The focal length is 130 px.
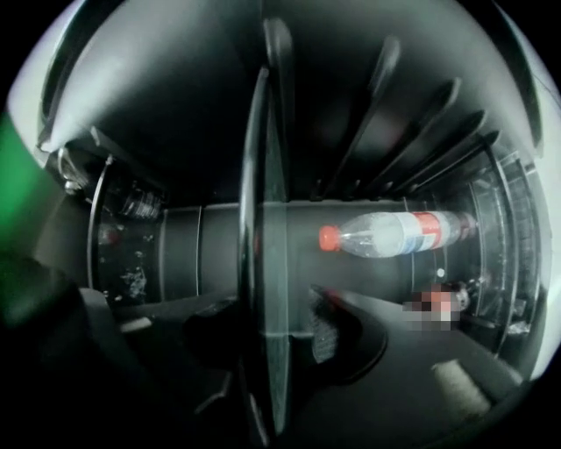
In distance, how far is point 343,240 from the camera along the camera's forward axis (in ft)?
0.552

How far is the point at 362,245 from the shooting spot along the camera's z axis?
16.2 cm

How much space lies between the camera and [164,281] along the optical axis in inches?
9.37

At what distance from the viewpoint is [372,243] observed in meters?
0.159

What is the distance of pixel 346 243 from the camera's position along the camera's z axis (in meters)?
0.168

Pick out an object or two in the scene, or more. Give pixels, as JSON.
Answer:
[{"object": "fridge", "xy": [185, 255]}]

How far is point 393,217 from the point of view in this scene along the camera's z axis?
15.5 centimetres

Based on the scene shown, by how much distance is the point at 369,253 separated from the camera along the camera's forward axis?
164 millimetres

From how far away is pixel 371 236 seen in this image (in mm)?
159
